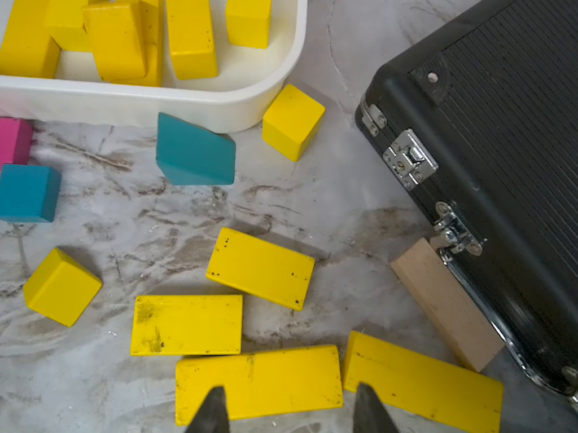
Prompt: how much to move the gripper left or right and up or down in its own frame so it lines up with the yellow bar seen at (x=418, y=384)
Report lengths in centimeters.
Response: Move 7.1 centimeters to the right and 10.1 centimeters down.

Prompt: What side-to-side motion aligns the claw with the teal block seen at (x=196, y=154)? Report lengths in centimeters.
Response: About 6.0 centimeters to the left.

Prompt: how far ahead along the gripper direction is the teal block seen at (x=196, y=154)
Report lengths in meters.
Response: I'd say 0.154 meters.

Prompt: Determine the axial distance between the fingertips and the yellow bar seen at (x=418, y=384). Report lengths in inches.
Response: Close to 3.4 inches.

